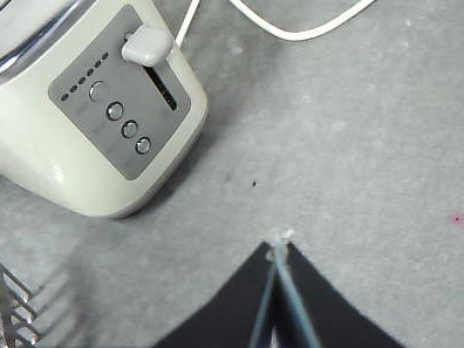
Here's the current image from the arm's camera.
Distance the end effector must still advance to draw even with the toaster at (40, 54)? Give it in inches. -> 7.8 inches
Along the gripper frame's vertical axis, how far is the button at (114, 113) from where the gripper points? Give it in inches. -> down 1.5 inches
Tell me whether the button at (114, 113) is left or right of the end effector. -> left
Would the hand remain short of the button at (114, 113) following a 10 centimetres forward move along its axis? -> yes
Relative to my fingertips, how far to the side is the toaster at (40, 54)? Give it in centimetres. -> left 14.5 centimetres
